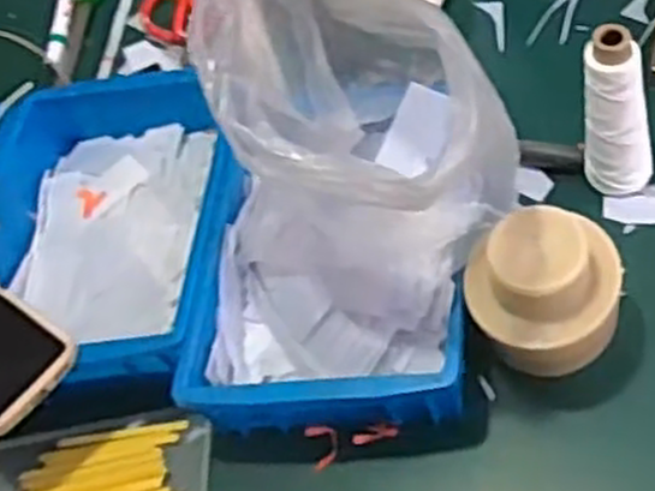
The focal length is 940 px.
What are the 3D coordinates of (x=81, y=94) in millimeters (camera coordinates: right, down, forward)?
(-221, -149, 979)

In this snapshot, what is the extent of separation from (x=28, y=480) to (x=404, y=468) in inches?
11.08

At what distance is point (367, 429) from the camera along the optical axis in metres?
0.75

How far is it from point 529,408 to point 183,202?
0.35 metres

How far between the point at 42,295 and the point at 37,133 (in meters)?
0.16

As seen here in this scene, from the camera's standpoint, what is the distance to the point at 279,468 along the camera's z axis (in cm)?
76.5

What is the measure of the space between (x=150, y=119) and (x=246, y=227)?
24.8 cm

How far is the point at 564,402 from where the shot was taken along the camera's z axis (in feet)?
2.39

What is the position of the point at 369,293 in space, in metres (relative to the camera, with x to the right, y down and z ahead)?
(0.035, 0.034, 0.718)

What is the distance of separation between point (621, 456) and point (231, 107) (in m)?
0.38

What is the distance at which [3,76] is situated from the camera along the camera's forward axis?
0.98 meters

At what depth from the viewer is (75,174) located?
933 millimetres

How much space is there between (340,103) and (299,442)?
0.847ft

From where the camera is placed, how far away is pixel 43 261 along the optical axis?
912mm

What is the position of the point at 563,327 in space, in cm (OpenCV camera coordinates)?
(16.5, 5.8, 65.3)

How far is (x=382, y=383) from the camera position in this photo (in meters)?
0.68

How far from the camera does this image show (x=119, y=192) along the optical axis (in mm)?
909

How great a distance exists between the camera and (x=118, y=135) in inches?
38.07
